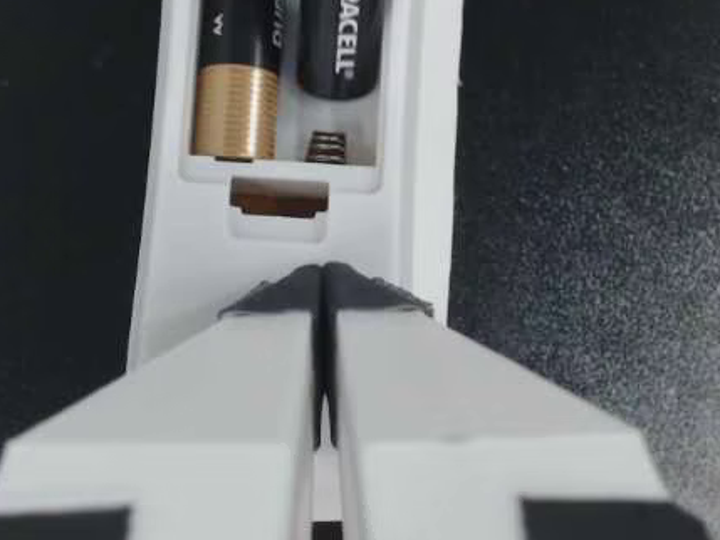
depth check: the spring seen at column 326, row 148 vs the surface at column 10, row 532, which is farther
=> The spring seen at column 326, row 148.
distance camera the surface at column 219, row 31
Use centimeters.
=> 17.4 cm.
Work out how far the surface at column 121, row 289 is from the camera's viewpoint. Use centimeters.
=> 19.4 cm.
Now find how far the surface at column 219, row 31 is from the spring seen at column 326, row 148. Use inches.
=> 1.0 in.
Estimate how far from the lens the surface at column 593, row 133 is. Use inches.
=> 7.8 in.
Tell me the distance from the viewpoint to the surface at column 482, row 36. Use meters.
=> 0.200 m.
